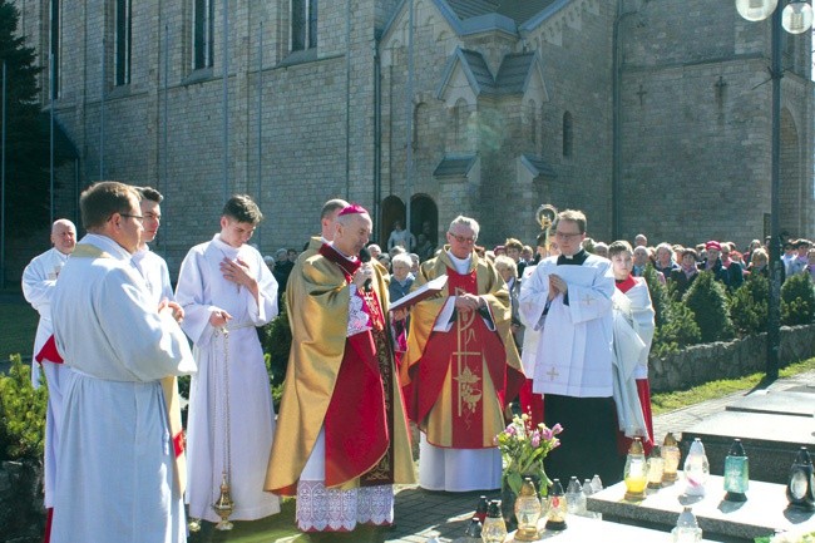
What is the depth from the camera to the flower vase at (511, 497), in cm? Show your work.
Edge pixels: (512, 473), (507, 529)
Physical size parallel to the image plane ≈ 33.6 cm
Apparent size = √((512 − 507)² + (529 − 473)²) = 56 px
Focal length ≈ 930 px
Depth = focal length × physical size ÷ apparent size = 930 × 33.6 ÷ 56 = 558.0 cm
